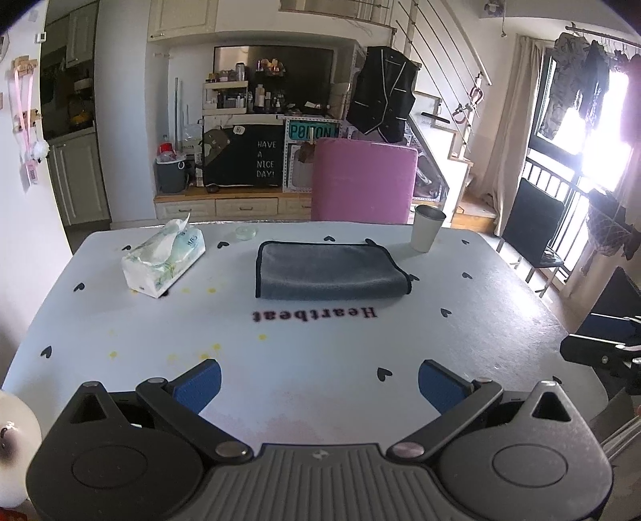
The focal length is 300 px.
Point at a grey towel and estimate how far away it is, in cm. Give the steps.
Location: (290, 270)
Endpoints: (256, 271), (400, 269)
Size in pixels = √((400 - 256)² + (271 - 269)²) = 144 px
True size ≈ 29.8 cm
Depth = focal length · true size / size in pixels = 300 · 29.8 / 144 = 62.1 cm
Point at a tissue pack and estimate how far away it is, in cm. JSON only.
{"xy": [152, 266], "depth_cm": 47.4}
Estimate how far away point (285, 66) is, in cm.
186.0
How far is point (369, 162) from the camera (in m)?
1.876
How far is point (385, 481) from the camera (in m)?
0.051
